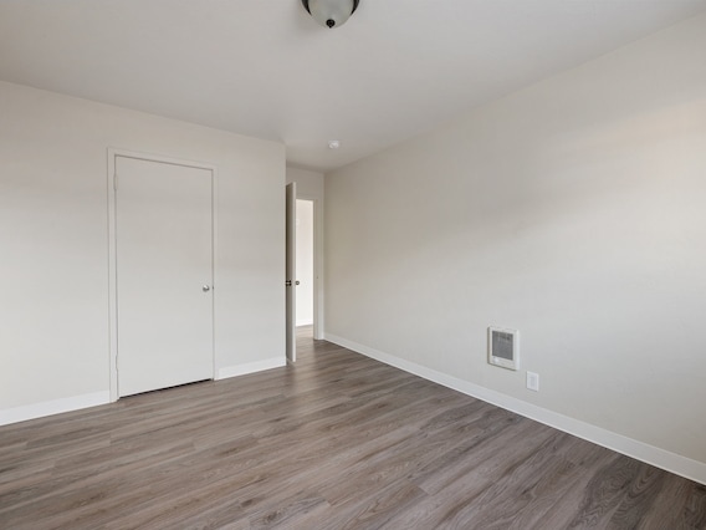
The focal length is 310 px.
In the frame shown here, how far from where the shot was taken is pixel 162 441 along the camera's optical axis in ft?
6.79

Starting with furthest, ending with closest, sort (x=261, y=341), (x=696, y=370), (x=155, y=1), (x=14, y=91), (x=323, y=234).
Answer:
(x=323, y=234) → (x=261, y=341) → (x=14, y=91) → (x=696, y=370) → (x=155, y=1)

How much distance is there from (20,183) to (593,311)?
169 inches

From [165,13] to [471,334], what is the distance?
318cm

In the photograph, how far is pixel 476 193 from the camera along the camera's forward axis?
286 cm

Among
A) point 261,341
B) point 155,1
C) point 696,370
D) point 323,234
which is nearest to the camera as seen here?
point 155,1

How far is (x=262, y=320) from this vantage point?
11.4 ft

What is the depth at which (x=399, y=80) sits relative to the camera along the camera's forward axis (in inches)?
91.7

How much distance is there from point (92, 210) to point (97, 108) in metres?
0.87

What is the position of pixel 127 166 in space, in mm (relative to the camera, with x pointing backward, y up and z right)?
(-2662, 887, -2031)

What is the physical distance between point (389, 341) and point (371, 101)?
8.51 feet

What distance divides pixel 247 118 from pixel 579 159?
276cm

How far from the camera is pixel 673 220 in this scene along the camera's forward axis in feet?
6.26

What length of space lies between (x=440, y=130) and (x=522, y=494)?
9.77 ft

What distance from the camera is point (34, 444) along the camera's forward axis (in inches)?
77.8

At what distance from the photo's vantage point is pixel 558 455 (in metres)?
2.05

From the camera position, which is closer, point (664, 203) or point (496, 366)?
point (664, 203)

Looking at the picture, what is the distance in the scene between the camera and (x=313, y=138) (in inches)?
134

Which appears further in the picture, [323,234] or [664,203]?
[323,234]

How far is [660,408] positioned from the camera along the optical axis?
6.42ft

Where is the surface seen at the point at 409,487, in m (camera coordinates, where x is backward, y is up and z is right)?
(-1.72, -1.23, 0.31)

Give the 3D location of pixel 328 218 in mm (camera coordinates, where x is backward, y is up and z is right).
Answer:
(-4744, 720, -390)

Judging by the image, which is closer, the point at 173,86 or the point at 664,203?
the point at 664,203
